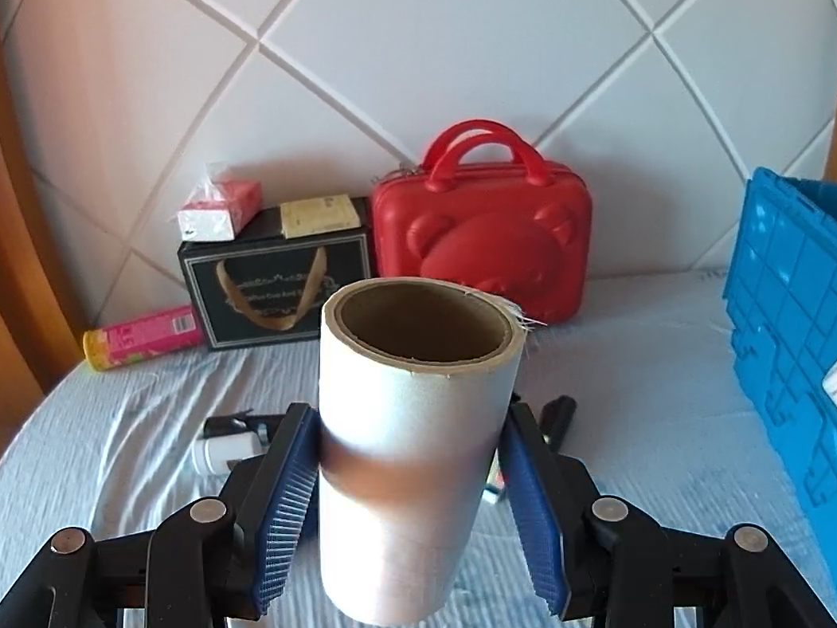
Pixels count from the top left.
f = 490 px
Q: Check whether the width of the roll at pixel x=411, y=461 is under 2cm.
A: no
